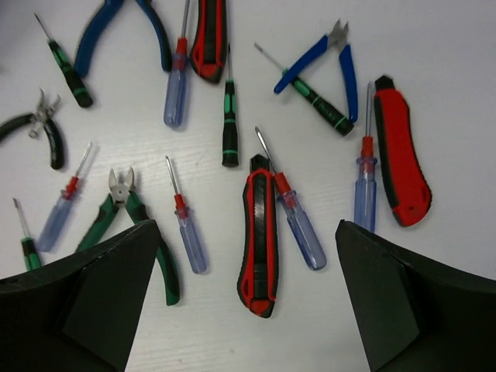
1. Is the blue-handled pliers @ (338, 36) to the gripper's left or to its right?
right
2. How far is the blue-handled screwdriver @ (366, 186) from the end of the gripper fingers? Use mm. A rough figure will do.
about 192 millimeters
3. Is the gripper going to be short of the blue-handled pliers @ (338, 36) even after moving 100 millimeters in the direction it points? (yes/no)
yes
4. Teleop check — nudging the hand 100 millimeters forward, would it still be short of the black-and-green handle @ (80, 92)? (yes/no)
yes
